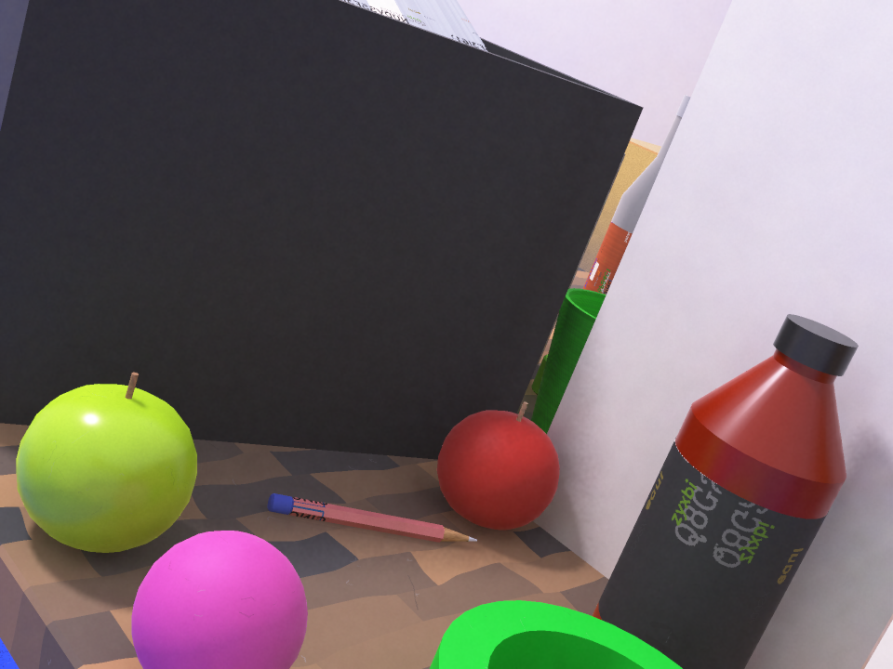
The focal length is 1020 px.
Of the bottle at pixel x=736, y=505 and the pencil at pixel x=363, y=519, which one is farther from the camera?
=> The pencil
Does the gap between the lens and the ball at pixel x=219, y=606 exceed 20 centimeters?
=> Yes
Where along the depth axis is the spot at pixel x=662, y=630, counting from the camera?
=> 42.5 centimeters
